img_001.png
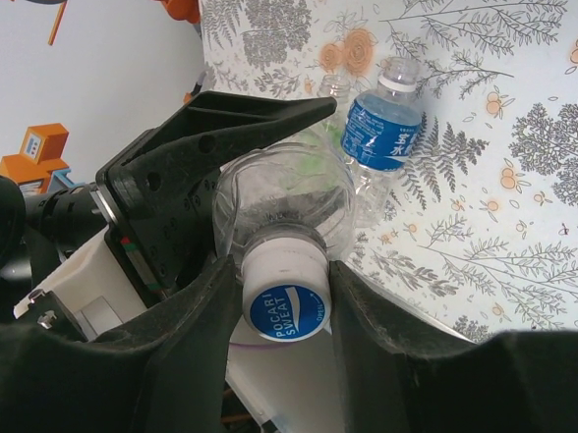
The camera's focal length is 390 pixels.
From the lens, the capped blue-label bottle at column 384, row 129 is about 32.1 centimetres away.
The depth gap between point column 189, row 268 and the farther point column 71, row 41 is 40.1 centimetres.
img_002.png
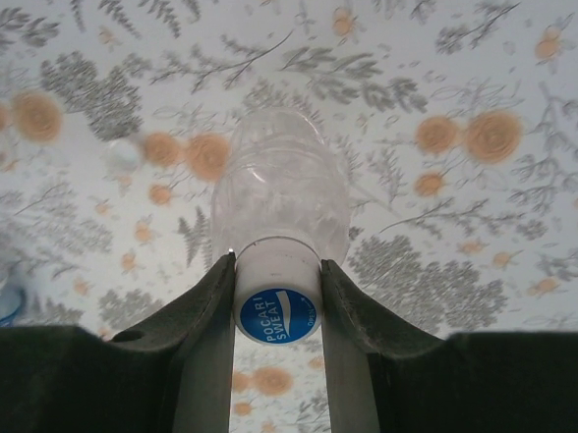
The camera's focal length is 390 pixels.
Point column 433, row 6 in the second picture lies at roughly 25.7 centimetres from the camera.
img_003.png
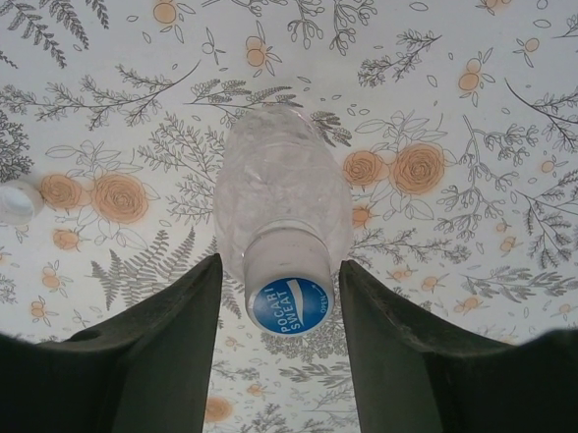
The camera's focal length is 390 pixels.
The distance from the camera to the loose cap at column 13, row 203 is 26.1 centimetres.
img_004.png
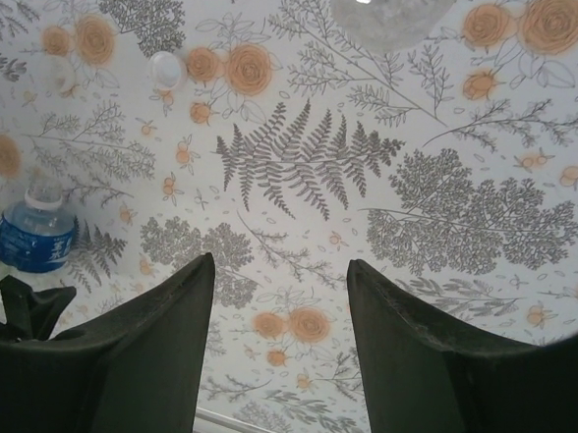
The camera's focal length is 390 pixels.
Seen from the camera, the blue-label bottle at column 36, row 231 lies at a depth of 35.8 centimetres.
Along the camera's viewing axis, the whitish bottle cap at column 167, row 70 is 32.1 centimetres out.
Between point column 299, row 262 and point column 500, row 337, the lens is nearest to point column 500, row 337.
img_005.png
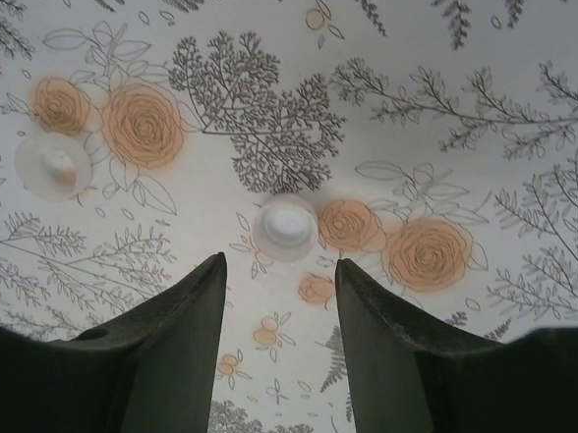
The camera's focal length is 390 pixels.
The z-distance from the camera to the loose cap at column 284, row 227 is 17.9 centimetres.
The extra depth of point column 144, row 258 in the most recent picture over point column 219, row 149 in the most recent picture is 3.0 centimetres.
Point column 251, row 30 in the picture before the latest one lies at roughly 30.3 centimetres from the camera.
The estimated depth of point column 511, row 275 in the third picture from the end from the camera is 32.8 centimetres.
